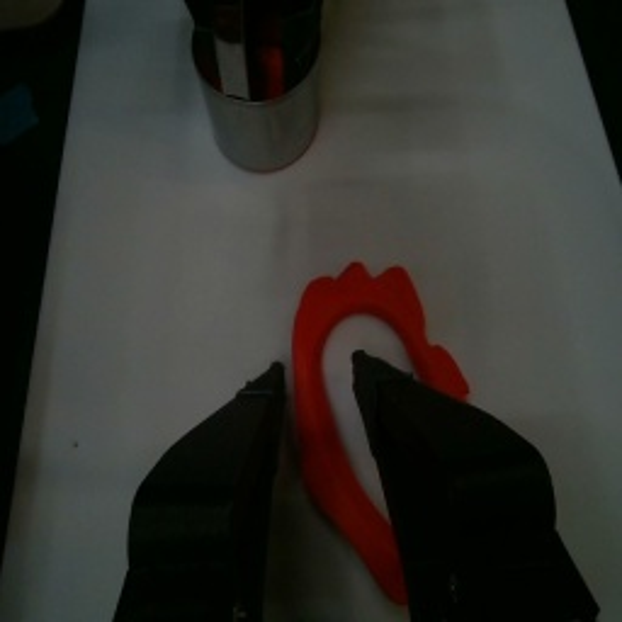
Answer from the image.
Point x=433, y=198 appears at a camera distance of 7.2 inches.
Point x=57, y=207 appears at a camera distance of 7.2 inches.
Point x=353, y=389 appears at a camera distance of 5.9 inches.
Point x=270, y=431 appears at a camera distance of 4.6 inches.
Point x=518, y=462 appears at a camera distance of 2.9 inches.
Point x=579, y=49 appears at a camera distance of 8.3 inches.
